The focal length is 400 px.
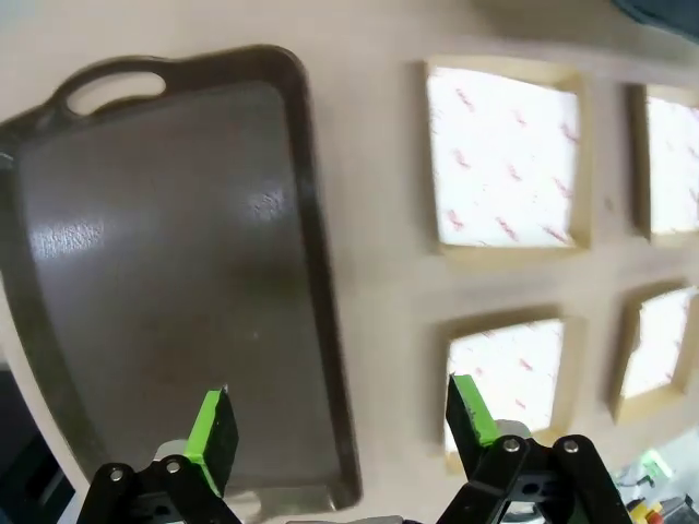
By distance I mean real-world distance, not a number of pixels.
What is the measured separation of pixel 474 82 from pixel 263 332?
0.811ft

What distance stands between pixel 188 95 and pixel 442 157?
0.620ft

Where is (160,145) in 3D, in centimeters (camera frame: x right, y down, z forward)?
(-13.6, -8.8, 25.4)

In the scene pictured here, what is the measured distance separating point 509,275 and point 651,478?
2.391ft

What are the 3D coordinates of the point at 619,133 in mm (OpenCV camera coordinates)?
(241, -119, 280)

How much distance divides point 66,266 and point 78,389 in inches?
4.74

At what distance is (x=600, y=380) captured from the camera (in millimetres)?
343

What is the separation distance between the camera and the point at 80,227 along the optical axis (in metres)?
0.26

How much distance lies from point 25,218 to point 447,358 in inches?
14.98

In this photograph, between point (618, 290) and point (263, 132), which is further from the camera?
point (618, 290)

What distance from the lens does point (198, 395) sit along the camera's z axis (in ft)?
1.00

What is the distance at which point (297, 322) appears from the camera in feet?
0.97

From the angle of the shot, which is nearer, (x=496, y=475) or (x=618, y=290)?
(x=496, y=475)

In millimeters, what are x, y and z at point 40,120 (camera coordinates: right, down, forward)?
(-238, -113, 224)

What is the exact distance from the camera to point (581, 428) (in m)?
0.36

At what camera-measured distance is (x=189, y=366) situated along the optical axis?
0.979ft

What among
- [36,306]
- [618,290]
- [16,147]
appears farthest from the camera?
[618,290]

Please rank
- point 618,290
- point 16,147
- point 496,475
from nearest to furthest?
point 496,475 → point 16,147 → point 618,290

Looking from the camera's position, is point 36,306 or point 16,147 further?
point 36,306

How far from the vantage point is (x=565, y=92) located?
0.27m

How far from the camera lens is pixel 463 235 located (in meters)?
0.29

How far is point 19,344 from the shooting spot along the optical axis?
285 mm

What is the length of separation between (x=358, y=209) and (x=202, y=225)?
113mm
